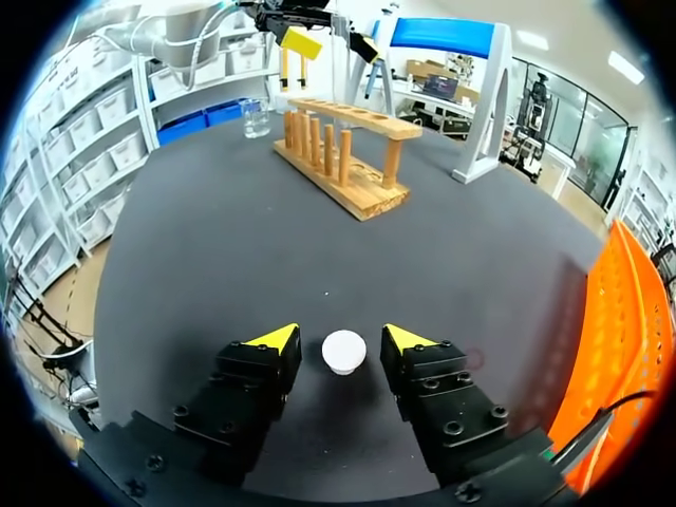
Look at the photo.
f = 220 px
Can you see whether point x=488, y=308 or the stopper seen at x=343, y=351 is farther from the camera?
point x=488, y=308

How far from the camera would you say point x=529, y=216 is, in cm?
23.2 cm

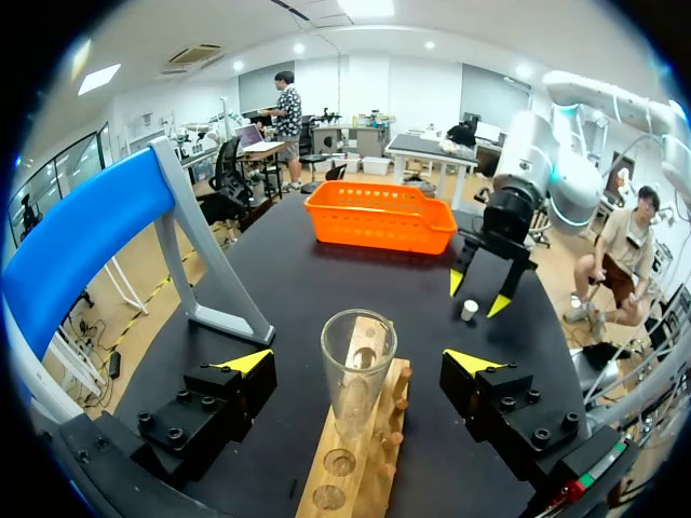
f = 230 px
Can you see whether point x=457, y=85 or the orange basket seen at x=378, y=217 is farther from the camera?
point x=457, y=85

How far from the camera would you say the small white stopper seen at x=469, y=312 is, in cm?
30.3 cm

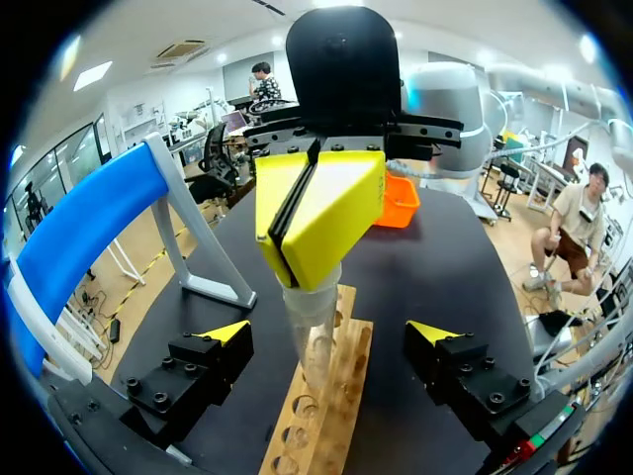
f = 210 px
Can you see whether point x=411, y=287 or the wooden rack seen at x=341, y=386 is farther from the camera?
point x=411, y=287

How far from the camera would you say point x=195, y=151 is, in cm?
405.6 cm

